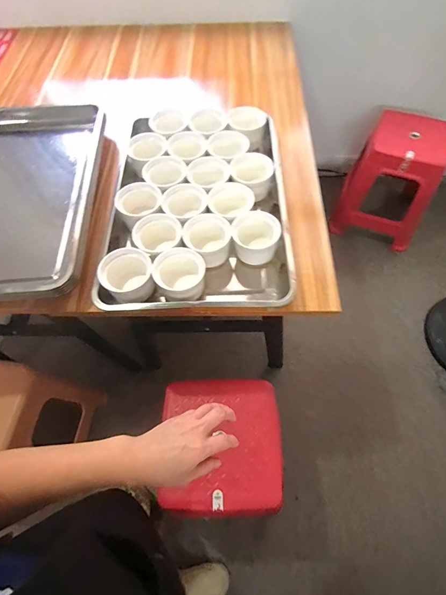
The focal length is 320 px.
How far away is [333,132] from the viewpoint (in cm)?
166.3

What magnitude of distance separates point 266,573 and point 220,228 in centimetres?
110.5

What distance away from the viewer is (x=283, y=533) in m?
1.073

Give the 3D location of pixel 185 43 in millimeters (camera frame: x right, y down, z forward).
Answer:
(-130, -886, 1111)

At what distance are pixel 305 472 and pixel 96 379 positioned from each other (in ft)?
2.888

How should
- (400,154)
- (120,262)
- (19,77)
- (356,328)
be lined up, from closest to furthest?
(120,262) < (19,77) < (400,154) < (356,328)

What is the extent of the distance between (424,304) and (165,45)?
1.454m

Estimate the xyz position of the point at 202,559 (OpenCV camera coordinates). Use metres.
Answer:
(-0.066, 0.842, 1.042)

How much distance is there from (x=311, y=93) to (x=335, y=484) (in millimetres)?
1696

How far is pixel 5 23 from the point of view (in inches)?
46.75

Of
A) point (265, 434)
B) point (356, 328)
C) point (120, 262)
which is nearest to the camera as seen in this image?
point (120, 262)

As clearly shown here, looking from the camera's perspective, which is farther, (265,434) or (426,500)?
(426,500)

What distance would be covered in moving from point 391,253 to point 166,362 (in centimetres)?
114.4

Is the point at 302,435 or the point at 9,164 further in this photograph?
the point at 302,435

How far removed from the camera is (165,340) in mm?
1315

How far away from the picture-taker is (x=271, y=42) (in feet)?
3.596

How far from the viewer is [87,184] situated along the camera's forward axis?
2.415ft

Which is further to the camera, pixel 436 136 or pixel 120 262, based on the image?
pixel 436 136

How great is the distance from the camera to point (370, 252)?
1503 millimetres

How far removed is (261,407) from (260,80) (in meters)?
0.995

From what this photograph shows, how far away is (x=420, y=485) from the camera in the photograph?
114.5cm

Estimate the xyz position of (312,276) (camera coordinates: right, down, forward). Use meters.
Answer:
(0.190, -0.045, 0.675)

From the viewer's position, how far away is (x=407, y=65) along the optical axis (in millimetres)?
1416
